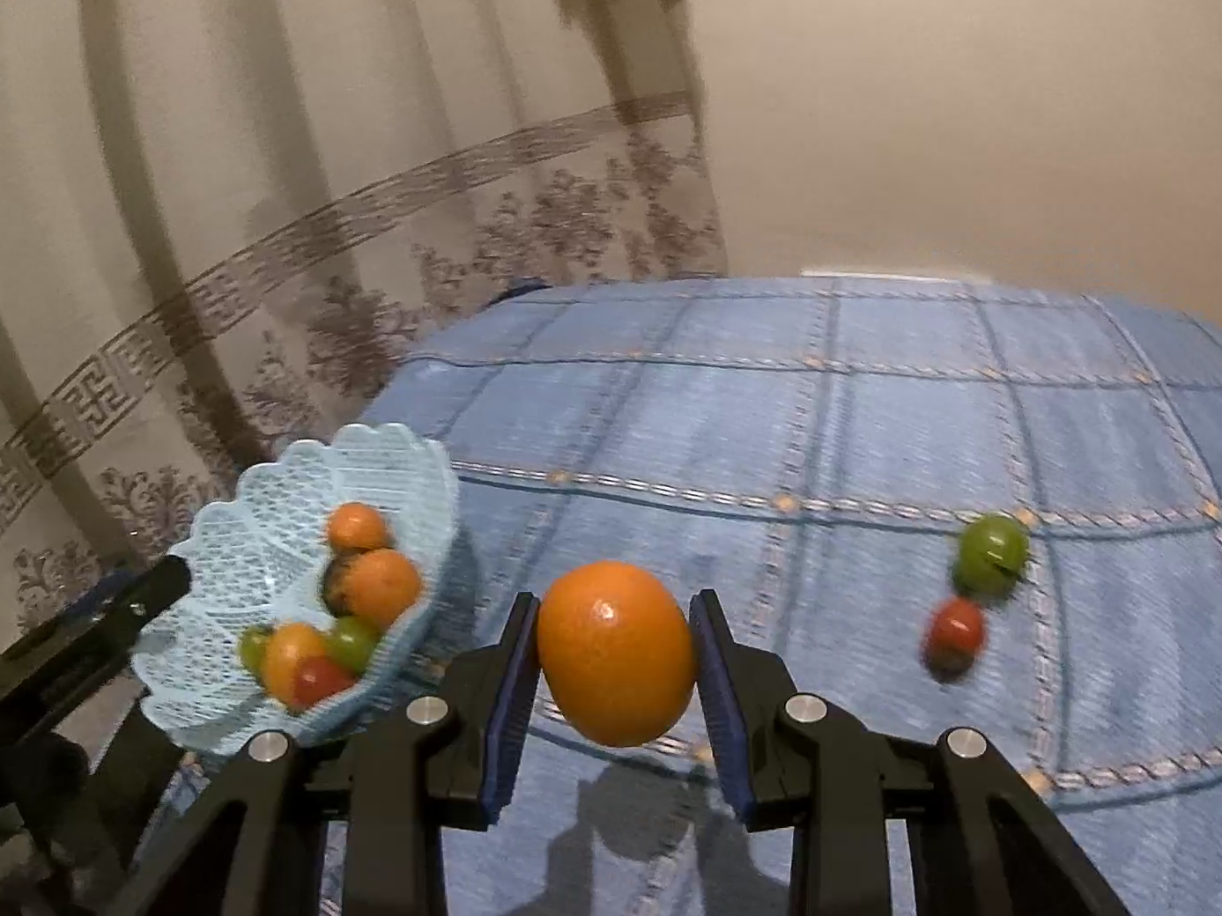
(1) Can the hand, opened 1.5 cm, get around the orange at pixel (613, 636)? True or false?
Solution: False.
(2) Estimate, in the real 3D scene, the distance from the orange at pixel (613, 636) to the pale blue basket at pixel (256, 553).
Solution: 30.4 cm.
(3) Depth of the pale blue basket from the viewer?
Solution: 29.2 cm.
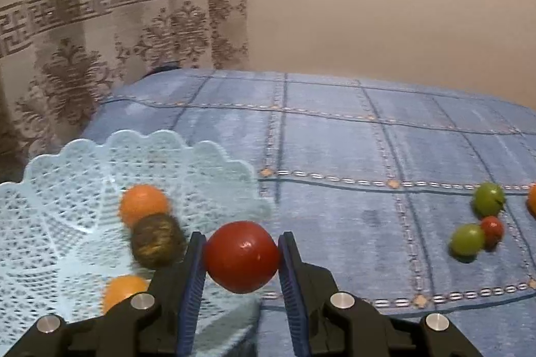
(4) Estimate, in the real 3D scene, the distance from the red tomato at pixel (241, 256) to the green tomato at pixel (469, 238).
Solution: 20.4 cm.
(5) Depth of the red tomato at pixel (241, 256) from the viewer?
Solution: 10.7 cm.
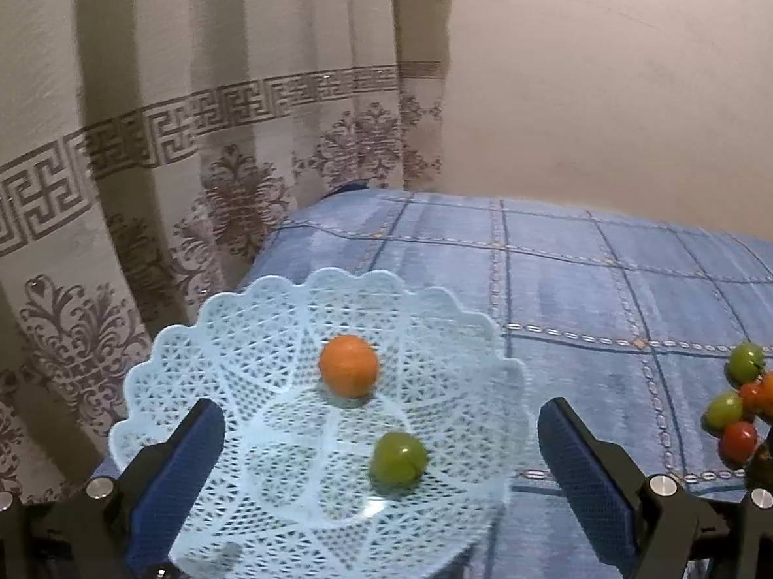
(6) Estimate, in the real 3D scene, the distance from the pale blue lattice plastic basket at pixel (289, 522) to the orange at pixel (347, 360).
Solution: 10.0 cm.
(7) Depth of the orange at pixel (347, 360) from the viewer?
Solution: 23.4 cm.
